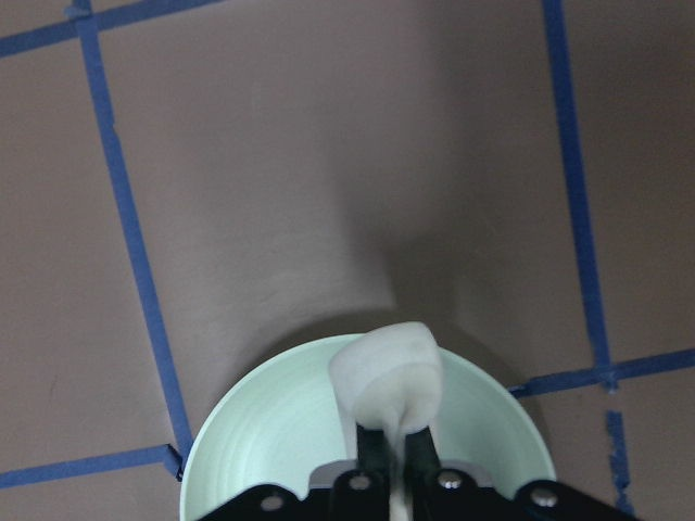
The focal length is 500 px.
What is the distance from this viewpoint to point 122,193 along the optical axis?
27.8 cm

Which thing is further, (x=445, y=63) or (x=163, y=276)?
(x=163, y=276)

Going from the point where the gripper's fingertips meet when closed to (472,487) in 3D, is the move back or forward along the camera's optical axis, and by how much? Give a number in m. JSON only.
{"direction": "back", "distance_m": 0.049}

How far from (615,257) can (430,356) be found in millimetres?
152

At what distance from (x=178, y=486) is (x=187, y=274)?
0.127 metres

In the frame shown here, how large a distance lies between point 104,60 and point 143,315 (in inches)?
5.52

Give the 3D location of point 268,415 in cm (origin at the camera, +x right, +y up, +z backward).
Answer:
(-4.5, -8.5, -27.9)

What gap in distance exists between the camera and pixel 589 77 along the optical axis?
0.257 metres

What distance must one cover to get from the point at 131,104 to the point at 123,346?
13.5cm

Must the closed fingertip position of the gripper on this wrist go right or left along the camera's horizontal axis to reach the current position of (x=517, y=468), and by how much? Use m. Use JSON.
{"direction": "right", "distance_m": 0.077}

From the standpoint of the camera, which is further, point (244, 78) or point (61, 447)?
point (61, 447)

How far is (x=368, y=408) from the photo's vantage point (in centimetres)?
15.9

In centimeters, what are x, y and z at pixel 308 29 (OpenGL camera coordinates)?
(-2.2, 12.1, -26.2)

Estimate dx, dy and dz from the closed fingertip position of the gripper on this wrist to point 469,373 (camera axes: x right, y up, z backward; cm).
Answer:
(4.8, 0.1, -9.5)

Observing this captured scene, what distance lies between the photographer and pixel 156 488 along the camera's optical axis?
11.66 inches

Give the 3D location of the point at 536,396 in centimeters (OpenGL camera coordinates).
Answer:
(10.3, -7.4, -27.8)

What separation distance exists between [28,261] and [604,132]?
321 millimetres

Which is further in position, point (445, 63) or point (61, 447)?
point (61, 447)

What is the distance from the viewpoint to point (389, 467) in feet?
0.404

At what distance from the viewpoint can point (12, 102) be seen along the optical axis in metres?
0.275

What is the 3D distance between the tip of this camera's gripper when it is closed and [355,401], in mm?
17

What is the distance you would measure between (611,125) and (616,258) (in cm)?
6.9

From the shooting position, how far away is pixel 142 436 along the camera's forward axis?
29.3 cm

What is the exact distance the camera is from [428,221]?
0.886 ft

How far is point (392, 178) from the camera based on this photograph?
0.881 ft
